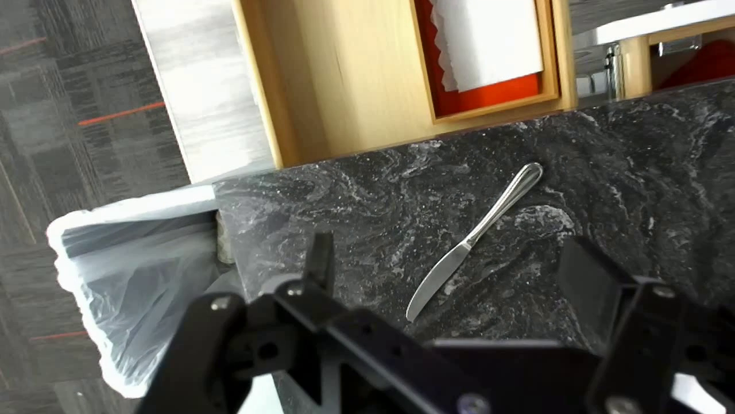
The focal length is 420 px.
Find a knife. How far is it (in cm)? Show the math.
Pixel: (443, 272)
Endpoints: (406, 312), (539, 164)
Size in pixels = sqrt((539 - 406)^2 + (312 - 164)^2) = 199 px
Physical size: about 22.5 cm
Depth = focal length * physical size / size in pixels = 420 * 22.5 / 199 = 47.5 cm
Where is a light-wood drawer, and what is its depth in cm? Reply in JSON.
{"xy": [344, 75], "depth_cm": 59.3}
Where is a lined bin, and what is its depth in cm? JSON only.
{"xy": [144, 287], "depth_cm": 88.7}
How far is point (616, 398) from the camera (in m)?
0.071
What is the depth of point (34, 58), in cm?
142.6
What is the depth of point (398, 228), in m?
0.479
